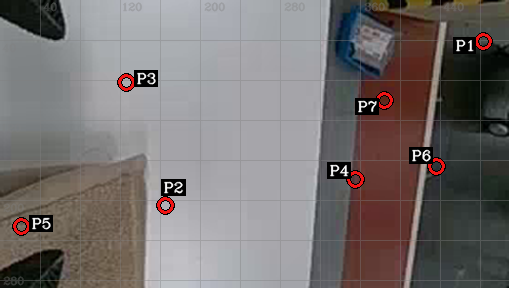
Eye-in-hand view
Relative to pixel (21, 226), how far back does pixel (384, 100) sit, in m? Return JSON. {"estimate_m": 2.00}
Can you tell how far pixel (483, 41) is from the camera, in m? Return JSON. {"estimate_m": 3.16}
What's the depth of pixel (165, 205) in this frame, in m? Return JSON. {"estimate_m": 0.29}
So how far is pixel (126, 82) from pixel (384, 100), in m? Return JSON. {"estimate_m": 2.10}
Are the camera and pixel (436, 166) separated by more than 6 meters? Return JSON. {"estimate": false}
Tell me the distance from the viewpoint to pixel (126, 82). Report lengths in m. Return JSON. {"estimate_m": 0.25}
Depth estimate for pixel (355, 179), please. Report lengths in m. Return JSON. {"estimate_m": 2.13}
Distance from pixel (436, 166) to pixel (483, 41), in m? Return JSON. {"estimate_m": 1.08}
